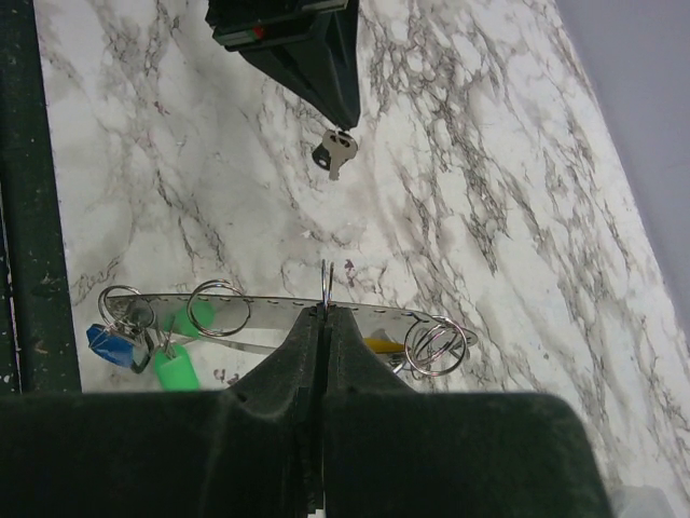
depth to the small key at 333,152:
0.272m
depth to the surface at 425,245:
0.416m
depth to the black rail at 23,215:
0.277m
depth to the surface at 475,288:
0.430m
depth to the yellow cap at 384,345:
0.156m
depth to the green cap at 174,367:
0.276m
